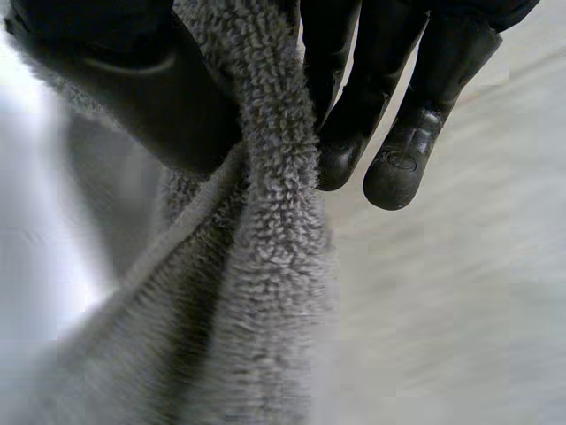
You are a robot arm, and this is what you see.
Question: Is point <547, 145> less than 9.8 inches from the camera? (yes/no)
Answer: No.

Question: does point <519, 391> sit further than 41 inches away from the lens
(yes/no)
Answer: No.

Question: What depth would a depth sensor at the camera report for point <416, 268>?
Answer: Roughly 20.4 inches from the viewpoint.

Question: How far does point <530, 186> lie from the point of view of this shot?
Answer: Point <530, 186> sits about 20.4 inches away.

